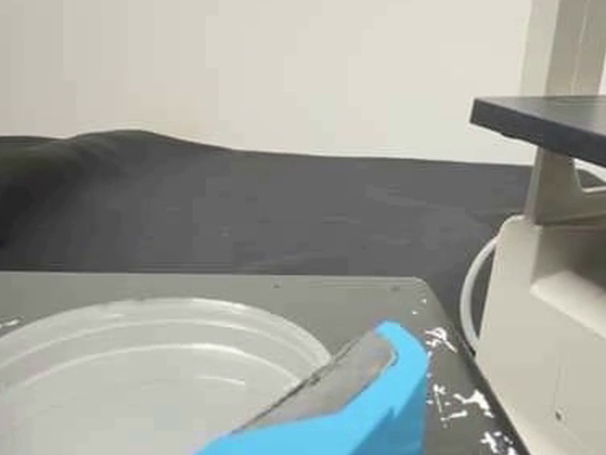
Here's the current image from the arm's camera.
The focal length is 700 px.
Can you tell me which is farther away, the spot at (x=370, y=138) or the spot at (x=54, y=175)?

In terms of distance to the camera, between the spot at (x=370, y=138) and the spot at (x=54, y=175) the larger belongs to the spot at (x=370, y=138).

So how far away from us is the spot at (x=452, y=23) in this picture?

The distance from the camera to the spot at (x=452, y=23) is 35.0 in.

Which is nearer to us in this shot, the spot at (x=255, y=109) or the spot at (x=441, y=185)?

Of the spot at (x=441, y=185) and the spot at (x=255, y=109), the one nearer the lens is the spot at (x=441, y=185).

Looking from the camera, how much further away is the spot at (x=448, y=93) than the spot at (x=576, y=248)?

Relative to the spot at (x=576, y=248), the spot at (x=448, y=93) is further back by 22.9 in.

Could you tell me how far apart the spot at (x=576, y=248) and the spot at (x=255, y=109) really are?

The distance of the spot at (x=576, y=248) from the spot at (x=255, y=109) is about 26.6 in.

